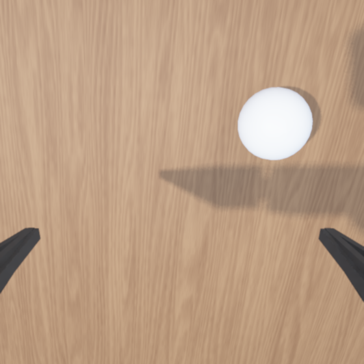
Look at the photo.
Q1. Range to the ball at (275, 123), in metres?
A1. 0.157 metres or so.

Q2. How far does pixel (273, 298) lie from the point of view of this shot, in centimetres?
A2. Around 24.4 centimetres.

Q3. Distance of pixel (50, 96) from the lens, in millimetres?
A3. The camera is 190 millimetres from pixel (50, 96).

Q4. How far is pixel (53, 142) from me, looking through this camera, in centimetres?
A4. 20.0 centimetres from the camera.

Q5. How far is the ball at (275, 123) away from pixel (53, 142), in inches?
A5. My estimate is 5.3 inches.

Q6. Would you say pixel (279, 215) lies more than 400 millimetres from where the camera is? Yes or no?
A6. No.

